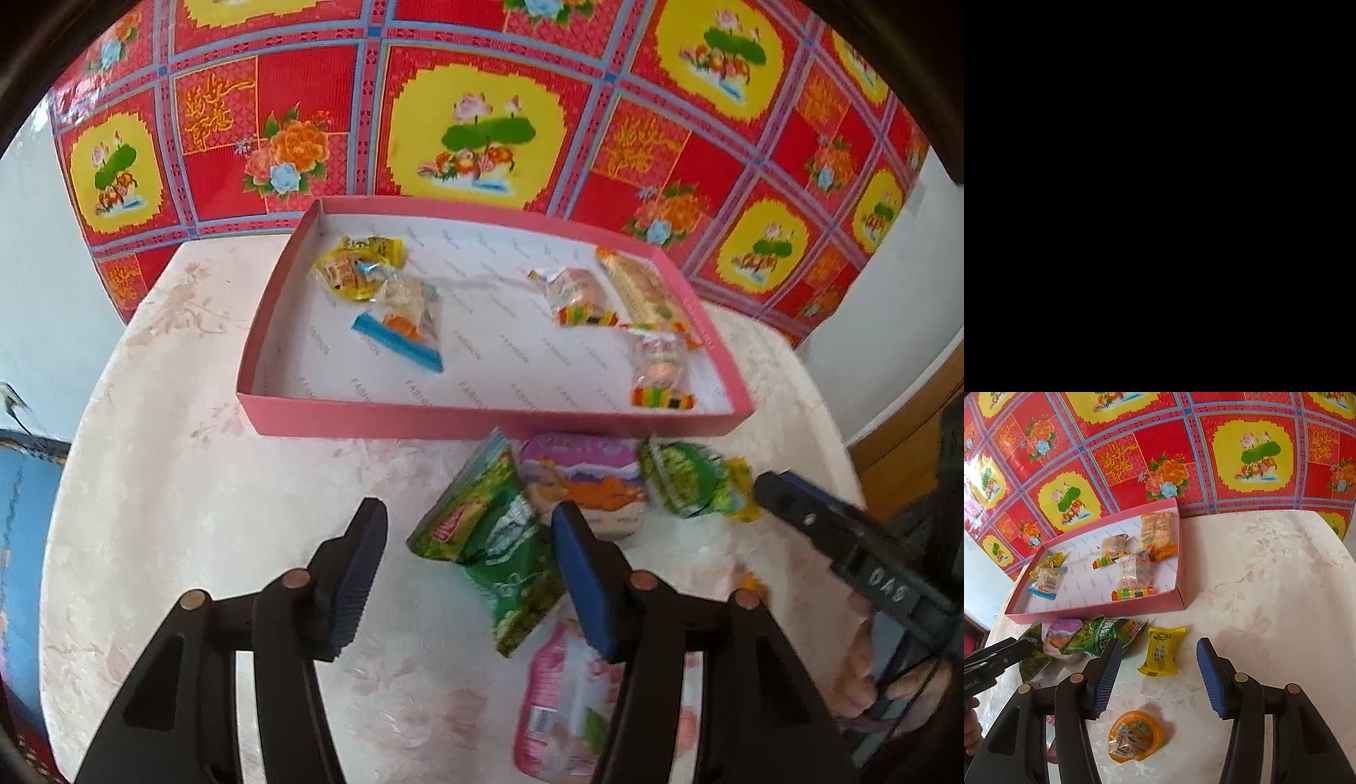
Query: Farther one, the green-and-yellow packet at (693, 484) or the spot at (634, 445)?
Result: the spot at (634, 445)
Query: Check which of the green bag at (501, 538) and the shallow pink box at (483, 416) is farther from the camera.
Result: the shallow pink box
Query: Between the pink pouch at (561, 699) and the yellow packet at (362, 266), what's closest to the camera?
Result: the pink pouch
Query: I'd like the distance from the camera to the long orange-banded biscuit pack at (645, 284). I need it in cm.
Result: 24.2 centimetres
Query: What distance separates the spot at (349, 433) from the camera, in cm?
Result: 15.3 centimetres
Query: From where the camera stands, is the spot at (535, 223) or the purple-and-orange pack at (584, 484) closer?
Result: the purple-and-orange pack at (584, 484)
Query: depth from camera for the spot at (290, 506)
I need it in cm.
Result: 13.7 centimetres
Query: Distance between the green bag at (501, 538) and the pink pouch at (561, 699) please
I need it in cm.
Result: 6.5 centimetres
